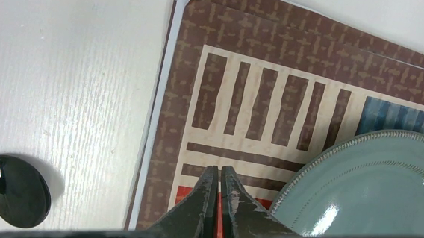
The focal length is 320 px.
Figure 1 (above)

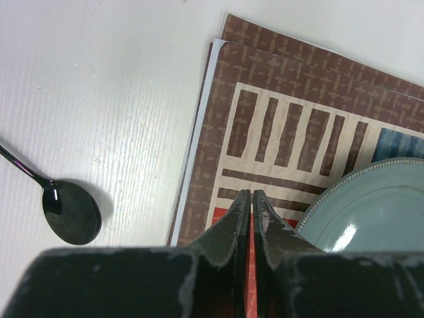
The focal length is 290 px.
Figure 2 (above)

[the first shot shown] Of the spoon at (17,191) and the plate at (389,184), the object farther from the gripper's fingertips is the plate.
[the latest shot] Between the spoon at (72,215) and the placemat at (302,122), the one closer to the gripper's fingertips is the placemat.
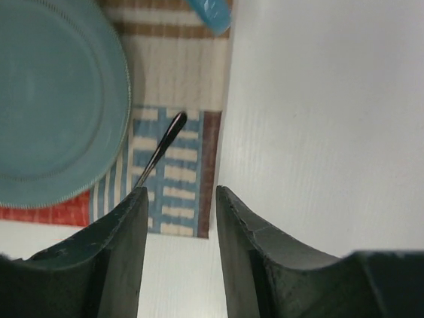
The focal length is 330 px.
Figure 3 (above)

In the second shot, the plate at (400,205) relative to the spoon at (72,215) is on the right.
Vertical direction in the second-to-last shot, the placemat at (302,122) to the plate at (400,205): down.
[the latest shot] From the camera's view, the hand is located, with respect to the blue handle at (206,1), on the left.
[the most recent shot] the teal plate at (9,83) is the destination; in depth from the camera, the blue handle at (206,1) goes farther
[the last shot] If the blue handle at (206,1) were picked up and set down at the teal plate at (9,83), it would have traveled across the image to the left.
